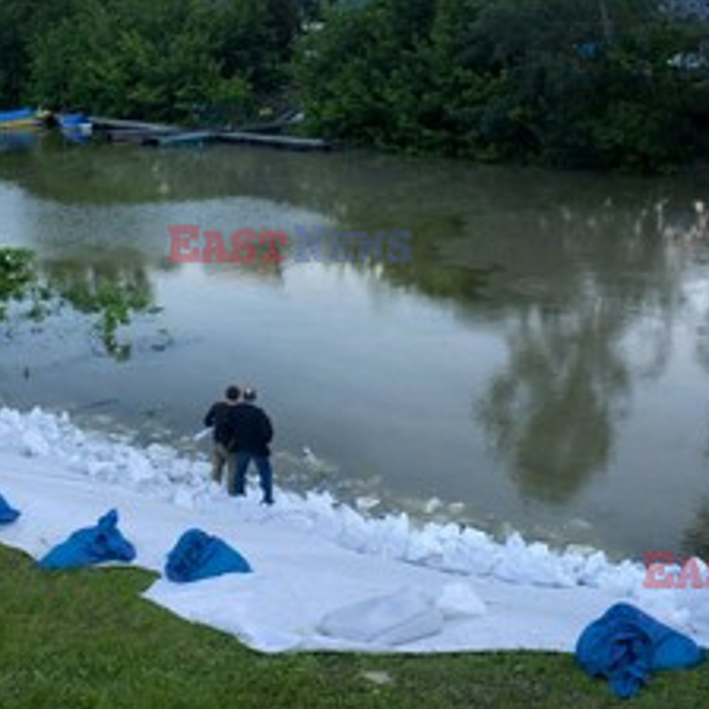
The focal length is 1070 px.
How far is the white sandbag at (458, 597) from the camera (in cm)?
621.9
